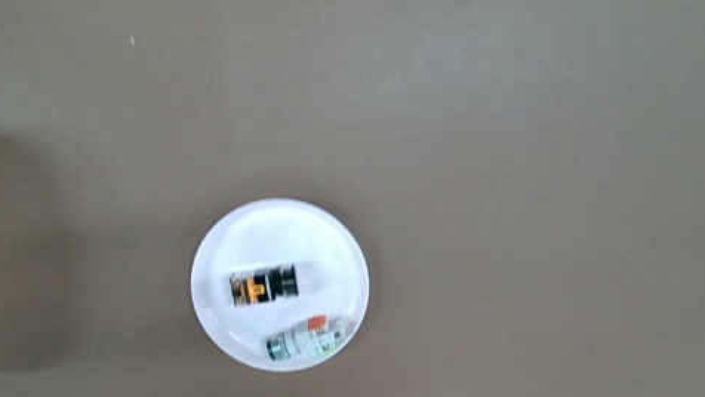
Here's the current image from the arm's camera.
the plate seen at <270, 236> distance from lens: 0.591 m.
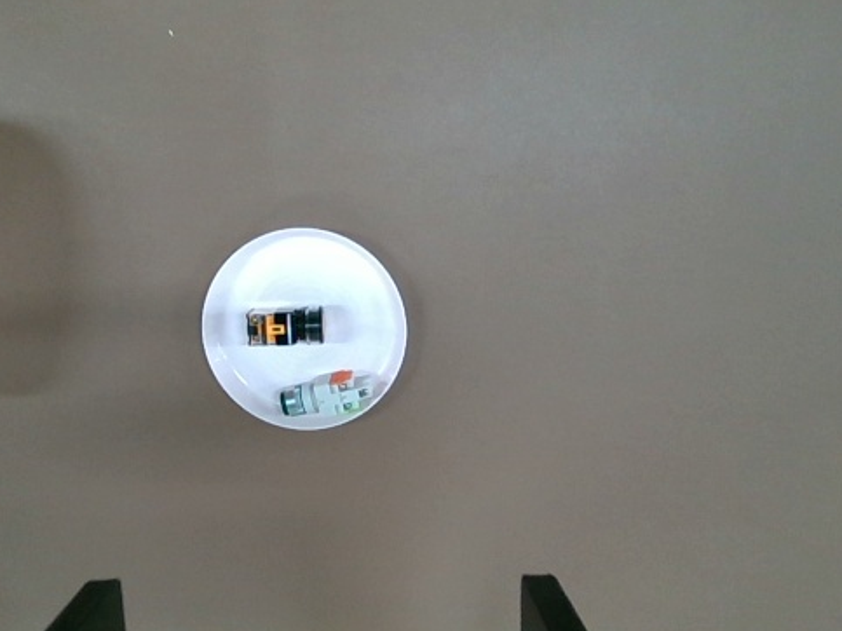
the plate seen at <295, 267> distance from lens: 0.603 m.
